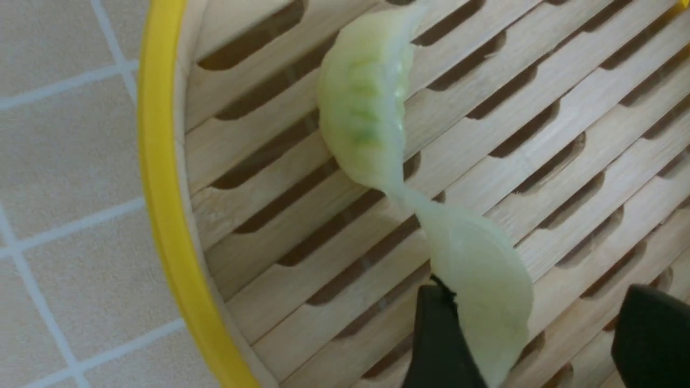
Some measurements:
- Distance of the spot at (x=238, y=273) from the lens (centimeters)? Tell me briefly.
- Roughly 13.7 centimetres from the viewpoint.
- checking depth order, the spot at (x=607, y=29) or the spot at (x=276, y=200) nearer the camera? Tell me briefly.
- Should be the spot at (x=276, y=200).
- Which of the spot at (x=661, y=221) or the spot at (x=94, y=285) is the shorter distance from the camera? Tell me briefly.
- The spot at (x=94, y=285).
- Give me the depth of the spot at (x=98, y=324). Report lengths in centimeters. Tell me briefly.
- I'd estimate 15.5 centimetres.
